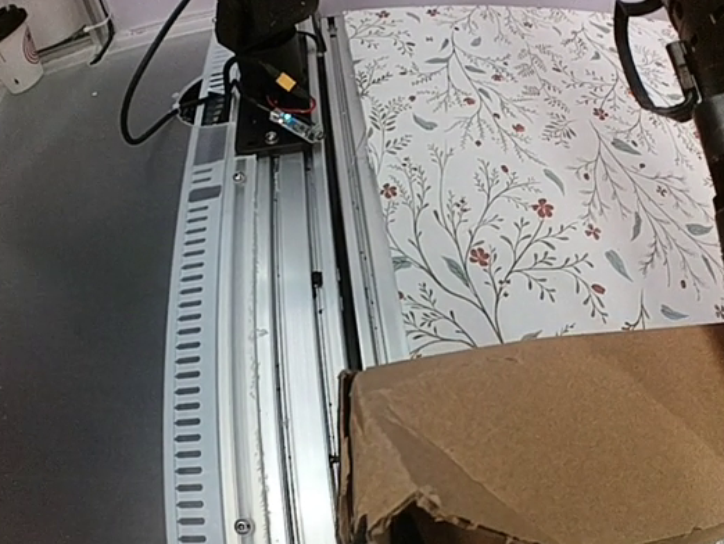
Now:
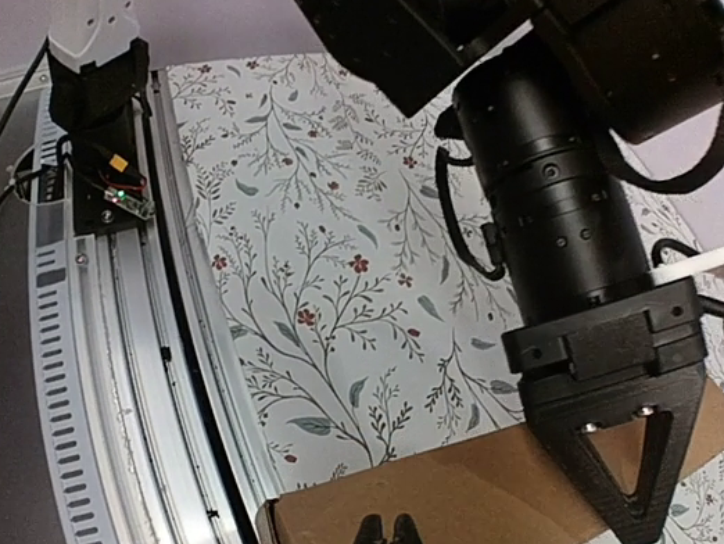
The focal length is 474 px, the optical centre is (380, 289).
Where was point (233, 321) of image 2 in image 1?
[397, 251]
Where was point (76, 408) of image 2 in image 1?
[208, 322]
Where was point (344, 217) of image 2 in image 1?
[529, 159]
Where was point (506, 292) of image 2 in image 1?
[702, 261]
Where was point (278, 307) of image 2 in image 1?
[449, 242]
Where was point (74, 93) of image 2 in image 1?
[239, 8]
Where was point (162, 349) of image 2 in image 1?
[314, 273]
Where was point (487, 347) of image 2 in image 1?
[678, 318]
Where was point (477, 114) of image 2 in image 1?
out of view
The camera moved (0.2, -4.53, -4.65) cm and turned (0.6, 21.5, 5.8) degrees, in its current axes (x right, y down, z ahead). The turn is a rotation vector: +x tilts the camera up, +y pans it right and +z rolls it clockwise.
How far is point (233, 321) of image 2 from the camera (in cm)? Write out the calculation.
Same point in image 1: (397, 251)
Lens distortion: small
Without the rotation = (397, 251) rotated by (-0.6, -21.5, -5.8) degrees = (209, 262)
Disparity in y = 262 - 321 = -59 px
Pixels from centre = 262 - 289 = -27 px
Depth = (focal length · move down - pixels from centre · move ahead) / disparity = (474 · (-4.53) - (-27) · (-4.65)) / (-59) = (-2147.22 - 125.55) / (-59) = -2272.77 / (-59) = 38.5 cm
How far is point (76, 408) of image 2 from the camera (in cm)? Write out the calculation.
Same point in image 1: (208, 322)
Lens distortion: too large to triangulate
Depth ≈ 30.1 cm
